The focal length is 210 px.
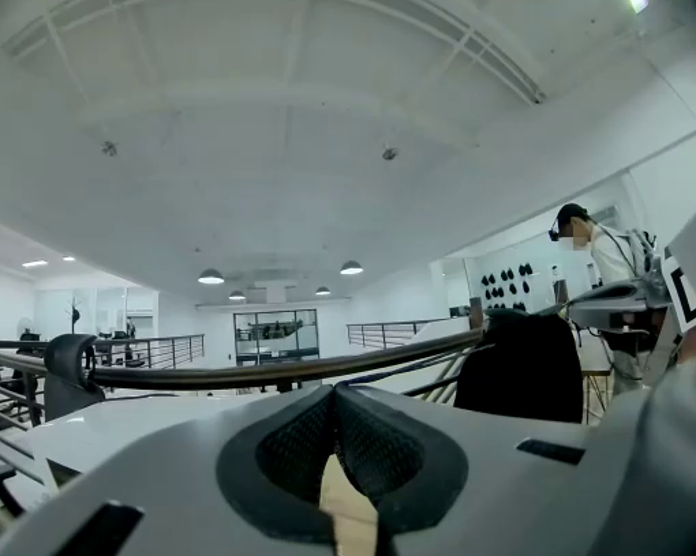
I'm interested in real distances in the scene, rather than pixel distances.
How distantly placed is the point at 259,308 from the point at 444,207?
6068mm

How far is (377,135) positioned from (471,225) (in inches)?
74.35

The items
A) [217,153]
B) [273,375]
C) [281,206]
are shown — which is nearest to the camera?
[273,375]

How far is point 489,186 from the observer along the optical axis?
2545 mm

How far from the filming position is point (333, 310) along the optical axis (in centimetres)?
739.8

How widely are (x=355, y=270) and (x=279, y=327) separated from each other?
393.3cm

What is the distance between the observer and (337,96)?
1.87 metres

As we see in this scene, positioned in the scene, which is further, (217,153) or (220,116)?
(217,153)

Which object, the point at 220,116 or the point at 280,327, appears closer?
the point at 220,116

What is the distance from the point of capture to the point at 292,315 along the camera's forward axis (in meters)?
6.95

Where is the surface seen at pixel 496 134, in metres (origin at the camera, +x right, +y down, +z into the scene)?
(2.130, -2.043, 2.290)

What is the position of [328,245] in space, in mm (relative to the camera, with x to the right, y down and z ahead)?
(-488, -806, 5102)

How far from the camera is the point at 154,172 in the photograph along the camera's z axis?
6.471 feet

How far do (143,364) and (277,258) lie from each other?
4.16m

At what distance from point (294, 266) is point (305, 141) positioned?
3921 millimetres

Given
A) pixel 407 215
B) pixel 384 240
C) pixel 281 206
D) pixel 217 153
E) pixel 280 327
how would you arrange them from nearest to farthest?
1. pixel 217 153
2. pixel 281 206
3. pixel 407 215
4. pixel 384 240
5. pixel 280 327

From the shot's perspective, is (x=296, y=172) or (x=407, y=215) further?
(x=407, y=215)

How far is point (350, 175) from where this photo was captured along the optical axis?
309.1cm

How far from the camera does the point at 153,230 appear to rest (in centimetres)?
291.0

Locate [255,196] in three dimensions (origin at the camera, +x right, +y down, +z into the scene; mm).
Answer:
(-1508, -1369, 3111)

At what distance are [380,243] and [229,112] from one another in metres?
3.98

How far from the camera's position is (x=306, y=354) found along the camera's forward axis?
6940 mm

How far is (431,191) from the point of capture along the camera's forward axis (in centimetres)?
345.7
